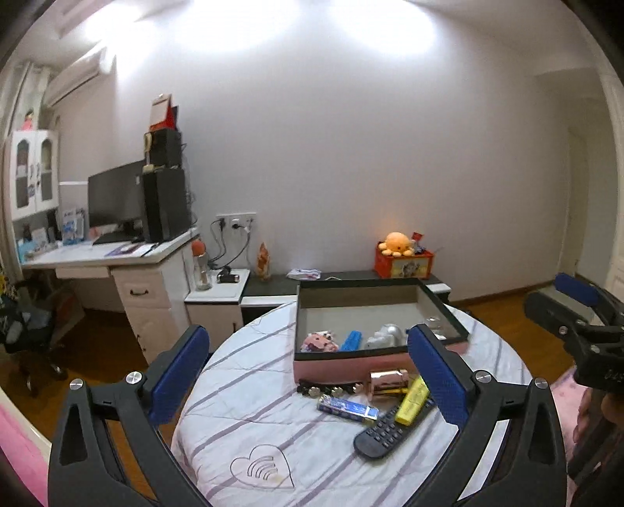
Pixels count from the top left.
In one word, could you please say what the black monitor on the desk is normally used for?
Viewing

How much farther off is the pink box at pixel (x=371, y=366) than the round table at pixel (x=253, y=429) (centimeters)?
Looks like 7.5 cm.

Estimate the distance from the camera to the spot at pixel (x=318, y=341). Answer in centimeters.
Close to 33.9 cm.

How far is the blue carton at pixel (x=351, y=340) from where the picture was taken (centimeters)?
38.8 cm.

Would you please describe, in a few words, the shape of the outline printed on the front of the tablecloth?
A heart shape

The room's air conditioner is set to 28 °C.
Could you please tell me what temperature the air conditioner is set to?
The air conditioner is set to 28 °C.

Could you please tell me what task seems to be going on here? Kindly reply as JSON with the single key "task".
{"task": "sorting small items between a table and an open box"}

